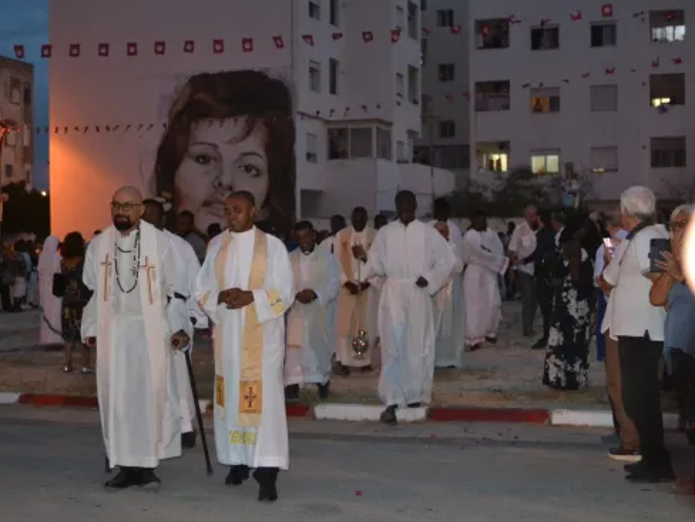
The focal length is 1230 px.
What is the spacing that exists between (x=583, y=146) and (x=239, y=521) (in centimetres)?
4891

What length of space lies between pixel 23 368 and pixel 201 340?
4.04m

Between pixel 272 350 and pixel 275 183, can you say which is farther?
pixel 275 183

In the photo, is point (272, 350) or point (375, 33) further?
point (375, 33)

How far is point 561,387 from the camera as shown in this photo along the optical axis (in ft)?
42.4

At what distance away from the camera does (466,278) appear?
1859 cm

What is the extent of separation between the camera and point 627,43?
53.1m

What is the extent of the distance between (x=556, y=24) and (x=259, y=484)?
48.7m

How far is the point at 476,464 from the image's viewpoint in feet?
29.9

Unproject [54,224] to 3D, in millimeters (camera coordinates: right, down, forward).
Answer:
(-11477, -1424, 48417)

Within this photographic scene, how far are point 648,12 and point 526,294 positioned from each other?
36.7 meters

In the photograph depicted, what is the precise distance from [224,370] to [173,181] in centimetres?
3784

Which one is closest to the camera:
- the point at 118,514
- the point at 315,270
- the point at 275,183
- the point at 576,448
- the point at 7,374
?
the point at 118,514

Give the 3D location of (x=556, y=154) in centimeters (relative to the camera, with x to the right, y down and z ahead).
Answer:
(934, -475, 5499)

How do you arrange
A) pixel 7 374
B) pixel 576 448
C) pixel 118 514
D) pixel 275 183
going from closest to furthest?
pixel 118 514 → pixel 576 448 → pixel 7 374 → pixel 275 183

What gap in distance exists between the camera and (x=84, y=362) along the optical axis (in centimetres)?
1534

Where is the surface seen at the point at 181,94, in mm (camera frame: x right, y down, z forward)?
(-6144, -6145, 45668)

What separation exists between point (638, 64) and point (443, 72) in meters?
12.7

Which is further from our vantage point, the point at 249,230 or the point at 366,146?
the point at 366,146

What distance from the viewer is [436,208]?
15691 millimetres

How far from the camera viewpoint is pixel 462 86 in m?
62.8

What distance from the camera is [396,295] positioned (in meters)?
11.3

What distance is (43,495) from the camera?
26.2ft
